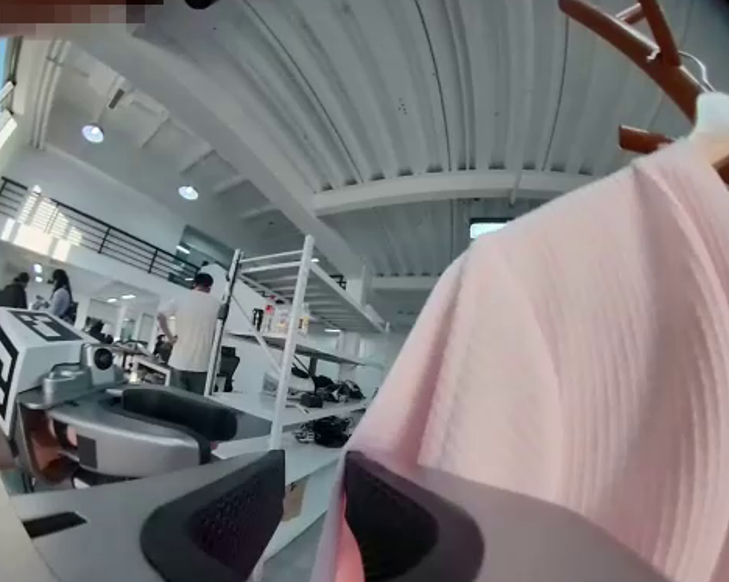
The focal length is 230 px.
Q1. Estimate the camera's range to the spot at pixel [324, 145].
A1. 1.67 m.

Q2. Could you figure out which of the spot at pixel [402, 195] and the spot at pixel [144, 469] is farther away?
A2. The spot at pixel [402, 195].

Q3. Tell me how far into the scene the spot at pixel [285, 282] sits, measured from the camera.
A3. 1.49 m.

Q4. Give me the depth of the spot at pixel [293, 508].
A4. 1.08 m.

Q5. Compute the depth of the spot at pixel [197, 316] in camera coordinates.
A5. 1.84 m.

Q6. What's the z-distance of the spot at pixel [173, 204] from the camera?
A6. 4.94 m.

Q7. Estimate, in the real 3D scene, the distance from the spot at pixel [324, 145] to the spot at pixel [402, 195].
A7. 0.70 m.

